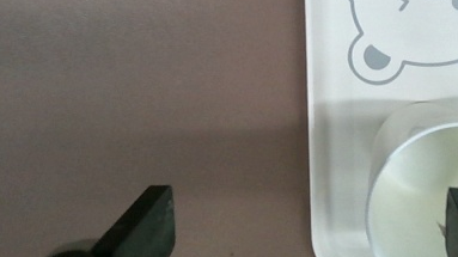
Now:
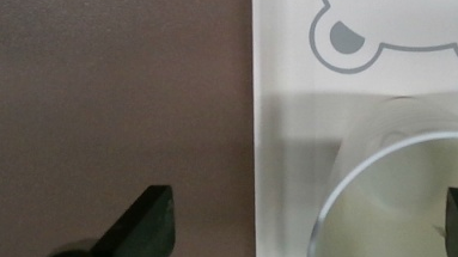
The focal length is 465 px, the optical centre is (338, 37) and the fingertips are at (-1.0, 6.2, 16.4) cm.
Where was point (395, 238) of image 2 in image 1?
[418, 212]
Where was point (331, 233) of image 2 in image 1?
[370, 205]
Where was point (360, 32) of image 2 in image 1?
[387, 53]
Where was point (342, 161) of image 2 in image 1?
[376, 154]
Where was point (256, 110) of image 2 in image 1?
[310, 115]
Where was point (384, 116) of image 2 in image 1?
[407, 117]
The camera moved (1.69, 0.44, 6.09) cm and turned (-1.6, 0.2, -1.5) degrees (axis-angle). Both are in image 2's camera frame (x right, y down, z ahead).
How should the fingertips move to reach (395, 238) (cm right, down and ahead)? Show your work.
Match in image 1: (418, 212)
Lens distortion: small
Without the rotation = (418, 212) rotated by (1.6, -0.2, 1.5) degrees = (411, 199)
Disparity in y = 199 - 238 = -39 px
Pixels from centre = 199 - 37 = 162 px
Depth = (focal length * move down - pixels from centre * move ahead) / disparity = (465 * 0.44 - 162 * 6.09) / (-39) = (204.6 - 986.58) / (-39) = -781.98 / (-39) = 20.1 cm
Right of the camera = (x - centre x) * depth / focal length = (395 - 338) * 20.1 / 465 = 2.5 cm
Down from the camera = (y - centre y) * depth / focal length = (238 - 37) * 20.1 / 465 = 8.7 cm
From the fingertips = (right, down, depth) - fingertips = (2.5, 8.7, 20.1) - (-1.0, 6.2, 16.4) = (3.5, 2.5, 3.7) cm
Between the fingers? no
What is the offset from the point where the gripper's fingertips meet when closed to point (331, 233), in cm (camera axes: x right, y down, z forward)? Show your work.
Match in image 1: (370, 205)
Lens distortion: small
Without the rotation = (370, 205) rotated by (1.6, -0.2, 1.5) degrees = (364, 191)
Disparity in y = 191 - 233 = -42 px
Pixels from centre = 191 - 37 = 154 px
Depth = (focal length * move down - pixels from centre * move ahead) / disparity = (465 * 0.44 - 154 * 6.09) / (-42) = (204.6 - 937.86) / (-42) = -733.26 / (-42) = 17.5 cm
Right of the camera = (x - centre x) * depth / focal length = (331 - 338) * 17.5 / 465 = -0.3 cm
Down from the camera = (y - centre y) * depth / focal length = (233 - 37) * 17.5 / 465 = 7.4 cm
From the fingertips = (right, down, depth) - fingertips = (-0.3, 7.4, 17.5) - (-1.0, 6.2, 16.4) = (0.7, 1.2, 1.1) cm
Between the fingers? maybe
